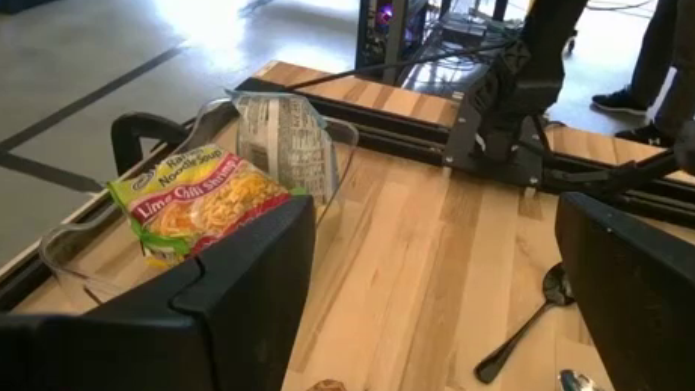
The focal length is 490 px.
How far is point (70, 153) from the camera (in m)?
1.93
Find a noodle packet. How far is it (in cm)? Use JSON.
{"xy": [204, 193], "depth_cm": 41.5}
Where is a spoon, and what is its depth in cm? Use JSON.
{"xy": [558, 298], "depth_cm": 47.5}
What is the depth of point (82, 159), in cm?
191.0
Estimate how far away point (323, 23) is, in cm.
341.4
